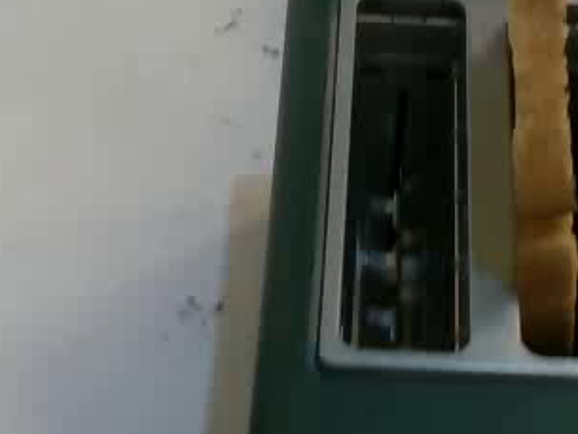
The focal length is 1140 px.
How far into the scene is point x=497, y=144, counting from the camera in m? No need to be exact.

0.33

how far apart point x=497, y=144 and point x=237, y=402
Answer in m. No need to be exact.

0.18

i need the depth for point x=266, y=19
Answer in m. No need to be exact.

0.57

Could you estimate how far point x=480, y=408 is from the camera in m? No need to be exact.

0.28

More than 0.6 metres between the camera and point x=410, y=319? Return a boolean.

False

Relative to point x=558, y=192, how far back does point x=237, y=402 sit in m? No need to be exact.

0.18

